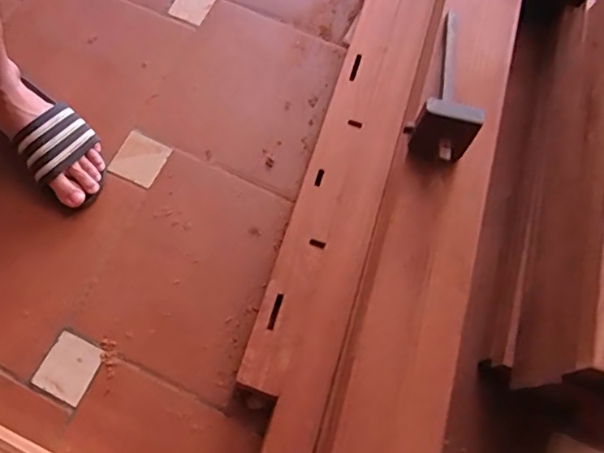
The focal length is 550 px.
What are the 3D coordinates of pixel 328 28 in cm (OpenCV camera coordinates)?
(4.1, -34.0, 94.3)

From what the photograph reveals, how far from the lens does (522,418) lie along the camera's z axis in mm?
756

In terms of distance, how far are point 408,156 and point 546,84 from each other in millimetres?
343

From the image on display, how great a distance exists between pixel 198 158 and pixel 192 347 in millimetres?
281

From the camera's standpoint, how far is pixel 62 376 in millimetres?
670

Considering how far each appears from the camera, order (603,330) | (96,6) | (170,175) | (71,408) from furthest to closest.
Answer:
(96,6)
(170,175)
(71,408)
(603,330)

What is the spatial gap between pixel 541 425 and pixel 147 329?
51.5 cm

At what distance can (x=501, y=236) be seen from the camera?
0.859m

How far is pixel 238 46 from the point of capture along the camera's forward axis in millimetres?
892

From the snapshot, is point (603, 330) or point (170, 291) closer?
point (603, 330)

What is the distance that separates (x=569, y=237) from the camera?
690 millimetres

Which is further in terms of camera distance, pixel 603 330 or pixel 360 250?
pixel 360 250

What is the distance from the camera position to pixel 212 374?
2.292ft

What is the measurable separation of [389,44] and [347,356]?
49.0cm

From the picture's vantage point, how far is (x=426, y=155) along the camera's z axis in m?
0.713

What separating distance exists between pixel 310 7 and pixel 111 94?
0.383m

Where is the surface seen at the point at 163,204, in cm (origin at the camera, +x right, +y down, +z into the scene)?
(-20.1, -3.2, 76.5)

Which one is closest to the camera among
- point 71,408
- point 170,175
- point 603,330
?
point 603,330

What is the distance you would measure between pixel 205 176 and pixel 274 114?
0.154 metres

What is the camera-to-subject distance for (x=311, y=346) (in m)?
0.672

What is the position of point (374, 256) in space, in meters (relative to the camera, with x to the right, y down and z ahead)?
(0.087, 0.037, 0.714)

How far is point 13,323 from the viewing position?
68.0cm

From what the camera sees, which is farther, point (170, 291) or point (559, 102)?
point (559, 102)
